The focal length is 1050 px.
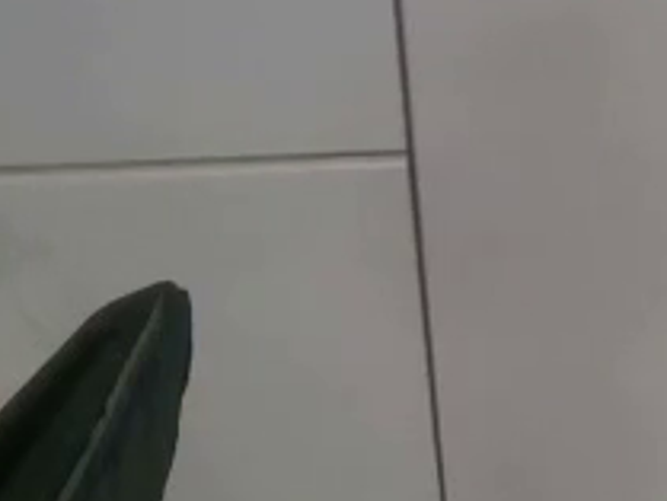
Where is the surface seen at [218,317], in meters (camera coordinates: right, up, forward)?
(-0.041, -0.026, 0.401)

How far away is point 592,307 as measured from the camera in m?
0.39

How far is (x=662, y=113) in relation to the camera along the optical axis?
12.98 inches

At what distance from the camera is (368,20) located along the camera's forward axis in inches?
12.44

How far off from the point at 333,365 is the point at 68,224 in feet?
0.36

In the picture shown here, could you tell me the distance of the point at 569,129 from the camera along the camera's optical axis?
1.103 ft

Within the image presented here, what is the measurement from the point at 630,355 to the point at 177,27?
21.2cm

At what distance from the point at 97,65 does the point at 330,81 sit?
0.226 ft

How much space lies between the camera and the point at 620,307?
38.8 centimetres

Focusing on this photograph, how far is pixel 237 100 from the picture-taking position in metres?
0.34

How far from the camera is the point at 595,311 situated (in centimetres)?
39.0

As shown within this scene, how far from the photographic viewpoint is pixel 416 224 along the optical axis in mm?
371

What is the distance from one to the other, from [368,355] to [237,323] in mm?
52

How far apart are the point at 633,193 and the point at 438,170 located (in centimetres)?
6.8

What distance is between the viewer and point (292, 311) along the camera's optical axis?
39.8cm

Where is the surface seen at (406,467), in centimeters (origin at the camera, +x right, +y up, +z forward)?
(3.4, -9.7, 45.9)

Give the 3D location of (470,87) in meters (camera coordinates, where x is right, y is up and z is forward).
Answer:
(0.044, 0.051, 0.329)

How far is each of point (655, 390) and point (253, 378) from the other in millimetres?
165
